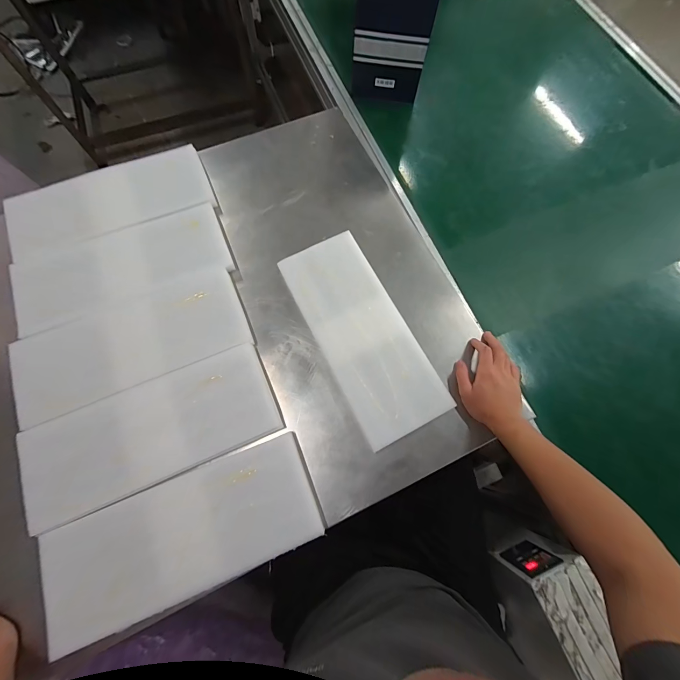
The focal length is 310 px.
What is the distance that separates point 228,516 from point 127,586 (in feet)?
0.529

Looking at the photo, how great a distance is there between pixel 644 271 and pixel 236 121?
1889 millimetres

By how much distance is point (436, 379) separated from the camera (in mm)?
513

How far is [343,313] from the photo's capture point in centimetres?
54.2

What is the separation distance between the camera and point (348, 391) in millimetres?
523

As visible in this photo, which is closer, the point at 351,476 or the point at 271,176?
the point at 351,476

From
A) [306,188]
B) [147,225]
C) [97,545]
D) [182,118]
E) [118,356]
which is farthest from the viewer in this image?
[182,118]

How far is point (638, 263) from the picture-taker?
659 mm

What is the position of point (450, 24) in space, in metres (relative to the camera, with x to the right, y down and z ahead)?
(0.330, -0.942, 0.914)

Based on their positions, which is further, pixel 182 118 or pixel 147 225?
pixel 182 118

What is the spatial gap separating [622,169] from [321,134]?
72.5cm

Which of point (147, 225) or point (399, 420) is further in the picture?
point (147, 225)

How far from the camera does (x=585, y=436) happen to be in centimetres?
54.9

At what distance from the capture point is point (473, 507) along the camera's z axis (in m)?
0.548

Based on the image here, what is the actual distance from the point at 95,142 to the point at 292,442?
1.928 m

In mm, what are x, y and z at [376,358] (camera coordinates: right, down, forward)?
(62, 31, 520)

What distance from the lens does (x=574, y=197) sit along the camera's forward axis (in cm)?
68.5

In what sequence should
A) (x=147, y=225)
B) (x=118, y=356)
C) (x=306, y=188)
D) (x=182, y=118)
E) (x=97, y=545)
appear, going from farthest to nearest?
(x=182, y=118), (x=306, y=188), (x=147, y=225), (x=118, y=356), (x=97, y=545)

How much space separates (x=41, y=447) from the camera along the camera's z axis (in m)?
0.469

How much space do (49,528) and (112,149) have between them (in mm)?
1878

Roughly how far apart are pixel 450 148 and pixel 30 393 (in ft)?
3.216

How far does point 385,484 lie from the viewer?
19.31 inches

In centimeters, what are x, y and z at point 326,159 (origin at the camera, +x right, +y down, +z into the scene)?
(-3.1, -41.1, 69.9)
